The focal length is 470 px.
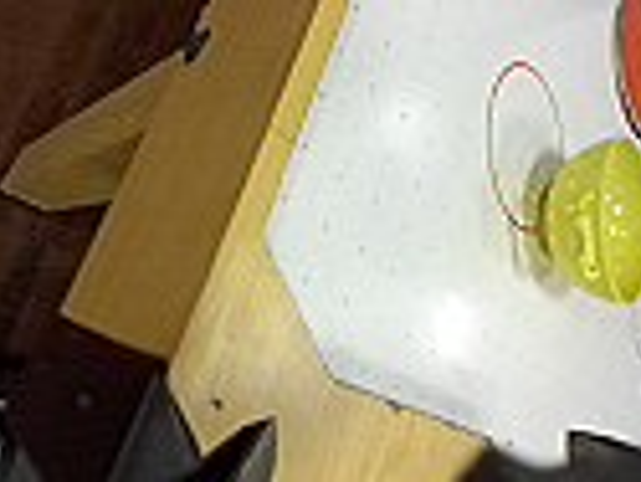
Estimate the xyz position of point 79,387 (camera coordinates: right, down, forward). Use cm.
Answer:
(-9.1, 5.5, 17.9)

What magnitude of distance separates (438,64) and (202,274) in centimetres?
19.3

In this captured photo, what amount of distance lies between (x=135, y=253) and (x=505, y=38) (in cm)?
28.2

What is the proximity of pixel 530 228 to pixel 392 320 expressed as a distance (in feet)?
0.545

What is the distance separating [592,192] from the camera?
0.293 m

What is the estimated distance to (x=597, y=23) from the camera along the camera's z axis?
1.507 feet

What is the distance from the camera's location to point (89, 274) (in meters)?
0.246

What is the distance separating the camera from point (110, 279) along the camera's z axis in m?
0.221

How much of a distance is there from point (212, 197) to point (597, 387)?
1.434ft

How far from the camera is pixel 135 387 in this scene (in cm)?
15.2

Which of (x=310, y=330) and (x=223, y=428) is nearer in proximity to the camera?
(x=223, y=428)

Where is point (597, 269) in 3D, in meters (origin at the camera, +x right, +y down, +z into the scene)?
(0.181, 0.018, 0.297)

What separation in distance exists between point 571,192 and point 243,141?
23.5 centimetres

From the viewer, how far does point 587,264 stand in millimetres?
294

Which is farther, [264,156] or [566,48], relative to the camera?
[566,48]

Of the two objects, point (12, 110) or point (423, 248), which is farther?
point (12, 110)

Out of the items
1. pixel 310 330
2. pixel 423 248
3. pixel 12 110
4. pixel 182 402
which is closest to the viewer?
pixel 182 402

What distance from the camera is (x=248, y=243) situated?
0.167 metres

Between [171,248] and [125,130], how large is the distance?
22.6cm

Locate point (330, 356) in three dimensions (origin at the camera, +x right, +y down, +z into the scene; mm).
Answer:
(5, 52, 209)

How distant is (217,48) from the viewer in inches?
10.01

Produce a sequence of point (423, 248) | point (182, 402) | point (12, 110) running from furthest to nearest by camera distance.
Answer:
point (12, 110) > point (423, 248) > point (182, 402)

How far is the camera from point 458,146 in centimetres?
28.2
